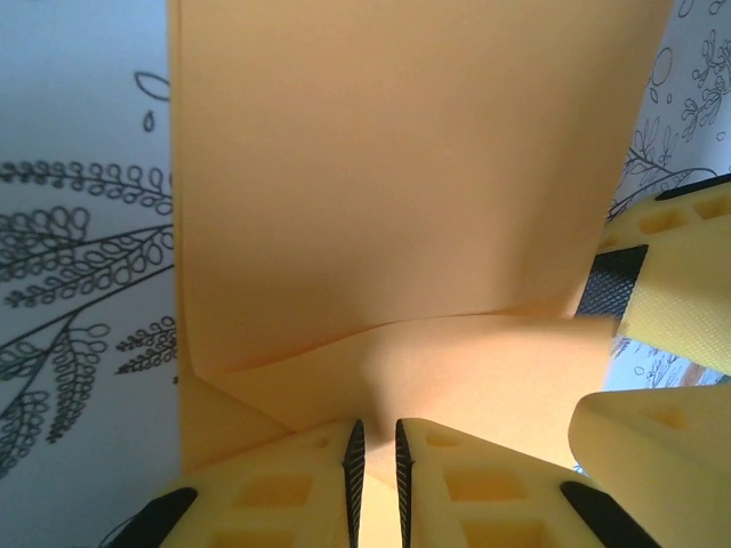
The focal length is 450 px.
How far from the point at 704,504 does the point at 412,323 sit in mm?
53

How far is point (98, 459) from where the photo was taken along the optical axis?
63 millimetres

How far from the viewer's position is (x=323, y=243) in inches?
2.79

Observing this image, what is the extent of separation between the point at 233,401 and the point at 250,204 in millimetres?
33

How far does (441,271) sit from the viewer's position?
8.8 cm

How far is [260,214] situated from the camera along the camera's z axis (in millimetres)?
63

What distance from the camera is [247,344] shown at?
0.229ft

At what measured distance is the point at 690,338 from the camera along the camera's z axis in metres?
0.117

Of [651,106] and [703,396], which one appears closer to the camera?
[703,396]

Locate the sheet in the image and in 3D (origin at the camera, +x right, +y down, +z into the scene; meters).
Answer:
(400,171), at (0.005, -0.017, 0.074)

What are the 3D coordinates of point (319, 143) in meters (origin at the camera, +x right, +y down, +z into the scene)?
(-0.007, -0.019, 0.064)

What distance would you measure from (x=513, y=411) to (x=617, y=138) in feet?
0.246

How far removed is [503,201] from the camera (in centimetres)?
9.0

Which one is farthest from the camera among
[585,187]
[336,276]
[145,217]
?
[585,187]

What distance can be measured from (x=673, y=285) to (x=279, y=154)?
104mm

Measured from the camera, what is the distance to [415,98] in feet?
0.231

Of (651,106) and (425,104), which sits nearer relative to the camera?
(425,104)

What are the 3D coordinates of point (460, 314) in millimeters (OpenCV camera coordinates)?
(20, 9, 96)
